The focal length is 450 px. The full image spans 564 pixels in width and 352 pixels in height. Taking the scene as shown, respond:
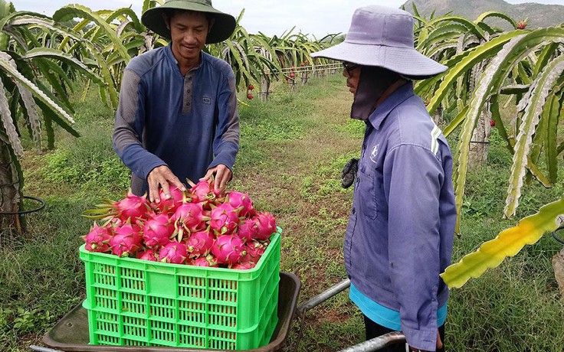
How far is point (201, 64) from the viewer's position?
235 centimetres

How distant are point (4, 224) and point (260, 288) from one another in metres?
2.84

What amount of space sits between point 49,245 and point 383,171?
9.25 ft

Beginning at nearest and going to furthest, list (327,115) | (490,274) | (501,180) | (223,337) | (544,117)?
1. (223,337)
2. (544,117)
3. (490,274)
4. (501,180)
5. (327,115)

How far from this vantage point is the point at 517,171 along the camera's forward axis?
1.77 meters

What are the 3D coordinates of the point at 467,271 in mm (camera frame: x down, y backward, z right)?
(266, -1261, 518)

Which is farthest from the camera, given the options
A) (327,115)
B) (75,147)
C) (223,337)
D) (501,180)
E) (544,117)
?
(327,115)

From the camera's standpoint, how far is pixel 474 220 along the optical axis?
398 centimetres

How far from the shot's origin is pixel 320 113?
9953 millimetres

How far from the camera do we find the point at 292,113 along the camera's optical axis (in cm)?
970

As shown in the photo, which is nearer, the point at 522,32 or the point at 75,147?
the point at 522,32

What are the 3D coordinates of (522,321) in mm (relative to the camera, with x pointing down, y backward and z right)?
(809, -2508, 1332)

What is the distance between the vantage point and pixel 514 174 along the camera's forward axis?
176cm

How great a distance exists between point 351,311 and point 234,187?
8.08 feet

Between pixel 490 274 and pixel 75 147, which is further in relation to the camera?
pixel 75 147

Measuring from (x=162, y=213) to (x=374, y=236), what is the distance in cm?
72

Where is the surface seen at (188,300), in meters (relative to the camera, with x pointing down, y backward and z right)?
(0.36, -1.29, -0.27)

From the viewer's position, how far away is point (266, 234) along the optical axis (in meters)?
1.53

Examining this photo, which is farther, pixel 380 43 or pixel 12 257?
pixel 12 257

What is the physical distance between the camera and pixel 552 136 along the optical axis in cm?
226

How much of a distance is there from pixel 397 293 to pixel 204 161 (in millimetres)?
1369

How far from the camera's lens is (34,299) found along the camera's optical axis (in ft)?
9.32

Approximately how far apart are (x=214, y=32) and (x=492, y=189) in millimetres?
3377
